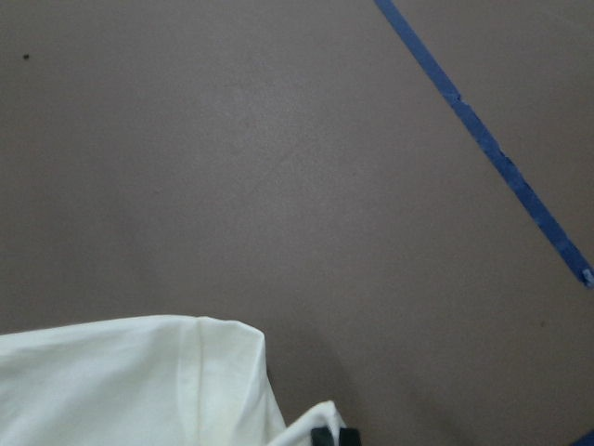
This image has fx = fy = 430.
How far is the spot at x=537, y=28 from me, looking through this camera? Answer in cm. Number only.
26.5
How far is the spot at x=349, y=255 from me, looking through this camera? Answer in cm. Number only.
21.7
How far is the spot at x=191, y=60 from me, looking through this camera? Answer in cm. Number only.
25.9
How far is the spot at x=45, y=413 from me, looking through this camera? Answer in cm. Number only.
19.2
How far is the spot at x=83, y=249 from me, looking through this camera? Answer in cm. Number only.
21.9
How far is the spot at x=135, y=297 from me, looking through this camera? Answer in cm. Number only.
21.0
